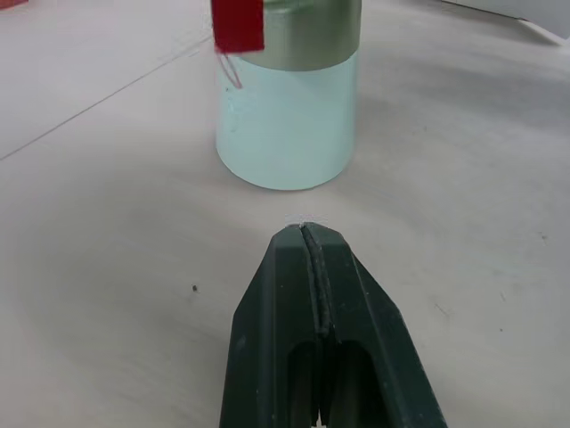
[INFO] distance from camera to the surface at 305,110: 15.8 cm
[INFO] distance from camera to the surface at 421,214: 17.8 cm
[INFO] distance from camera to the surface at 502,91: 26.0 cm
